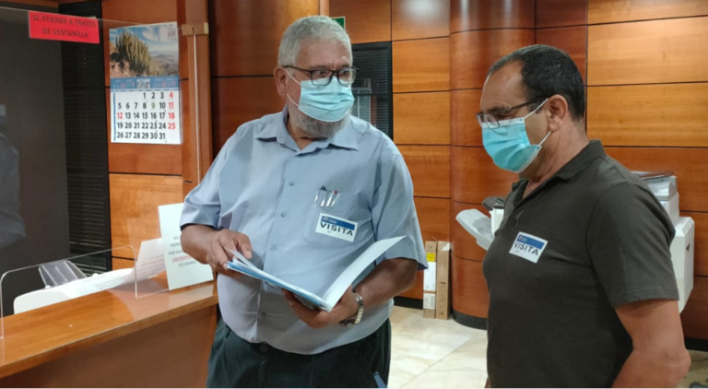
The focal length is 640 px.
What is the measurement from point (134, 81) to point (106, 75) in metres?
0.15

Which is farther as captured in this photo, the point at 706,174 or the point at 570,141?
the point at 706,174

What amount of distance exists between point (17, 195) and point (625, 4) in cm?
417

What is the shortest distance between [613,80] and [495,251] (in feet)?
12.1

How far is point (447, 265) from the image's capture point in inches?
215

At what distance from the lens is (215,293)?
283cm

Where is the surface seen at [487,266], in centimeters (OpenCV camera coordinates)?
(32, 17, 154)

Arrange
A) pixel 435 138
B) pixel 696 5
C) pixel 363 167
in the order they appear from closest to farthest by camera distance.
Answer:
pixel 363 167
pixel 696 5
pixel 435 138

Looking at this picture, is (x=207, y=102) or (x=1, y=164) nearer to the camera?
(x=1, y=164)

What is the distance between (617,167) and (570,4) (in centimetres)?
390

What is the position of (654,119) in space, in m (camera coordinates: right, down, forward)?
(2.15, -0.54, 4.58)

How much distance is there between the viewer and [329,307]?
1466mm

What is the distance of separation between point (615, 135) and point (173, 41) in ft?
10.8

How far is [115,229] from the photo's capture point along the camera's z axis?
2.80 metres

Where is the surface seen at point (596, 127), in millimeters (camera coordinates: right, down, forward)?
(1818, -500, 4801)

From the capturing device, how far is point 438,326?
530 centimetres

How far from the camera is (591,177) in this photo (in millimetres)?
1329

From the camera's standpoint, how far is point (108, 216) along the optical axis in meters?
2.78

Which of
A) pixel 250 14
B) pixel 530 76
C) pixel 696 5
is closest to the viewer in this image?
pixel 530 76

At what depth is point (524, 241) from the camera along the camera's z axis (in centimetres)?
141

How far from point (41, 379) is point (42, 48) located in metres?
1.16

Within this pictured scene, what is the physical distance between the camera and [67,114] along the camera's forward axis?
2.49 meters

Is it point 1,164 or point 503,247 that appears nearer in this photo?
point 503,247
